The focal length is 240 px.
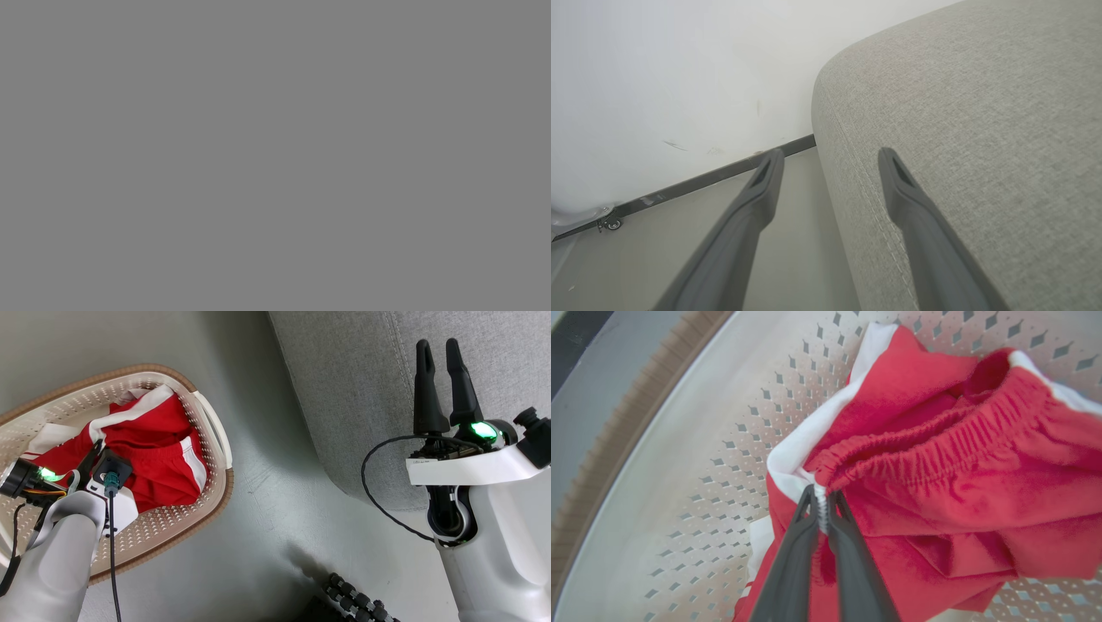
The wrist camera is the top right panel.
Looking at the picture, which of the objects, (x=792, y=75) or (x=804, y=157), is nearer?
(x=792, y=75)

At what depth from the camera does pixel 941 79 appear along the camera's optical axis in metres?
0.20

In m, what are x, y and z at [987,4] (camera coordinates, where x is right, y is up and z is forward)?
(0.190, 0.178, 0.275)

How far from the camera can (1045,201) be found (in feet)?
0.36

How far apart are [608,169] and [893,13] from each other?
0.89 meters

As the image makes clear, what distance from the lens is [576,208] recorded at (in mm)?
715

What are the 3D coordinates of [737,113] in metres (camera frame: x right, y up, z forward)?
(-0.247, 0.117, 0.645)

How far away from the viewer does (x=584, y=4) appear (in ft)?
1.38

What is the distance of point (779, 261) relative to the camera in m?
0.52

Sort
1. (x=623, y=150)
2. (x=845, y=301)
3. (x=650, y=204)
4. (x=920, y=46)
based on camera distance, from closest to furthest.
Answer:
1. (x=920, y=46)
2. (x=845, y=301)
3. (x=623, y=150)
4. (x=650, y=204)

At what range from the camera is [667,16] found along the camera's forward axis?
1.535 ft

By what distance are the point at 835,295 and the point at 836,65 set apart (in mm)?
400

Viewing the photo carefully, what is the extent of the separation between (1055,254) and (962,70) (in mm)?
144

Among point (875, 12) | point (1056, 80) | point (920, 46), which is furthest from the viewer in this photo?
point (875, 12)

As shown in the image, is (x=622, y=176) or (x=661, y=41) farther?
(x=622, y=176)

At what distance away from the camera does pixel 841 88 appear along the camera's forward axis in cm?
27.2

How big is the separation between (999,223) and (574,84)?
79.9cm

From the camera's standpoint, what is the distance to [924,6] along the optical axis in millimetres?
569

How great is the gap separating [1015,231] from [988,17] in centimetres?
23.6

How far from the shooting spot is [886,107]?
20.3cm

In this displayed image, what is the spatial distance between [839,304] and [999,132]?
0.41m

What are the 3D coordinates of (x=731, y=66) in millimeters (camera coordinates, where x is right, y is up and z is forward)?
(-234, 214, 564)

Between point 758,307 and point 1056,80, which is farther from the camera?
point 758,307
